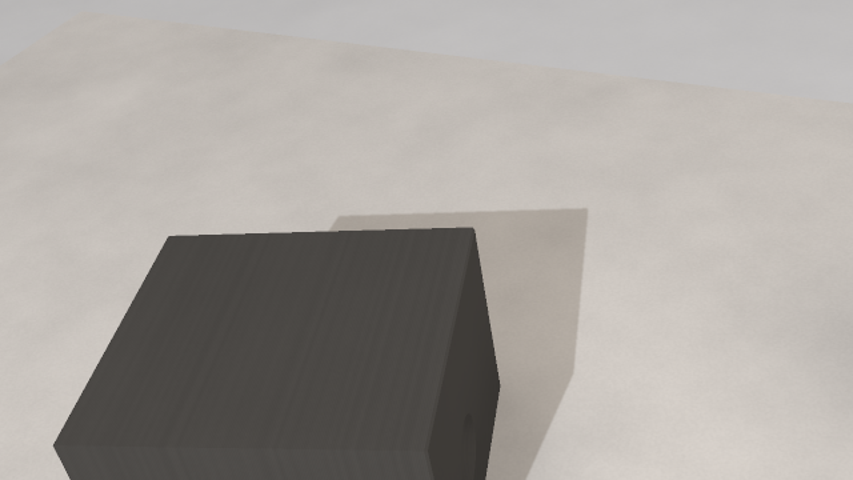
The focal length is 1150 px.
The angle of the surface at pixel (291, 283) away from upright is 90 deg.
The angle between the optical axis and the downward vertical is 54 deg.
